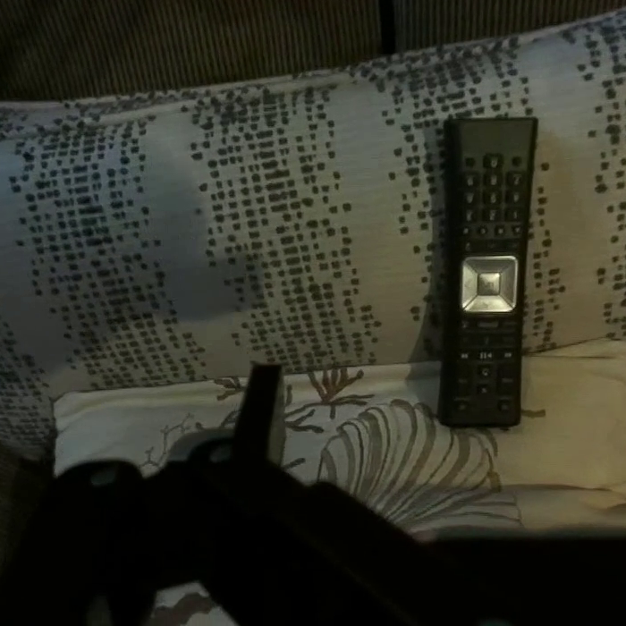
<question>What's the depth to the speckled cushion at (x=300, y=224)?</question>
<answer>39.9 centimetres</answer>
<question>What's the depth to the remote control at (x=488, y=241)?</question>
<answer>37.8 centimetres</answer>
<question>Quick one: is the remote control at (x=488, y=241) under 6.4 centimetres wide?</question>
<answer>yes</answer>
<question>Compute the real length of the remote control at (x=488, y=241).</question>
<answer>18.7 centimetres</answer>
